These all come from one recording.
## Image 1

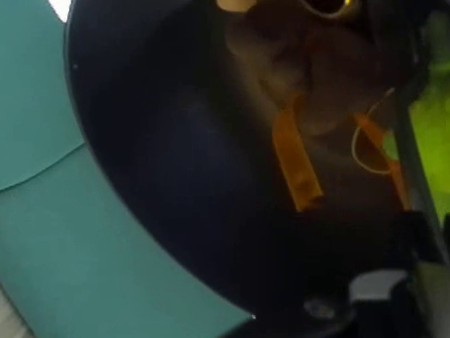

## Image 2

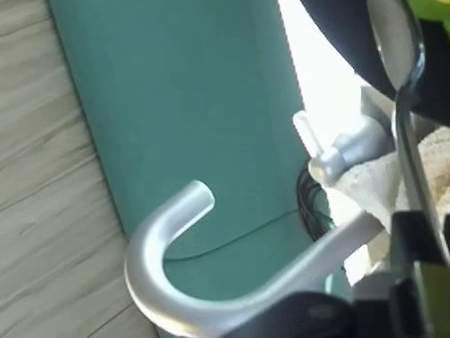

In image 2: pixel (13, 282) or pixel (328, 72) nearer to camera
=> Pixel (328, 72).
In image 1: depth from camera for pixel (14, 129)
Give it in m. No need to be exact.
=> 1.4 metres.
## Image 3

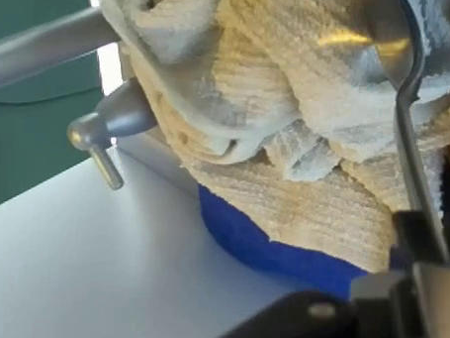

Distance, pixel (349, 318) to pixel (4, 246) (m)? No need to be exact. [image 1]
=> 1.5 metres.
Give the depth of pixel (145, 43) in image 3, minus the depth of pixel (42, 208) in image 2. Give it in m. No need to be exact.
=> -1.5 metres.
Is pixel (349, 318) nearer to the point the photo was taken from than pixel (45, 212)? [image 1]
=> Yes.
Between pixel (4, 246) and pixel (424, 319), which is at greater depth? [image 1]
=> Pixel (4, 246).
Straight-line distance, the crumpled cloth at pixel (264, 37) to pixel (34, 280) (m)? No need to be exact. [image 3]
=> 0.2 metres.
